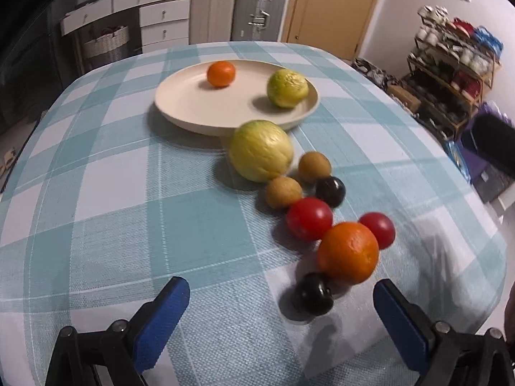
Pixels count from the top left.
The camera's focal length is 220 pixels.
> Looking at this photo, is the large yellow-green citrus @ 260,150 or the small orange @ 347,253 farther from where the picture was taken?
The large yellow-green citrus sits farther back.
> Does the width of the large yellow-green citrus @ 260,150 exceed 0.026 metres? Return a boolean.
true
> What is the distance between the small orange @ 347,253 and the large yellow-green citrus @ 260,150, measured point to point? Round it.
Approximately 0.10 metres.
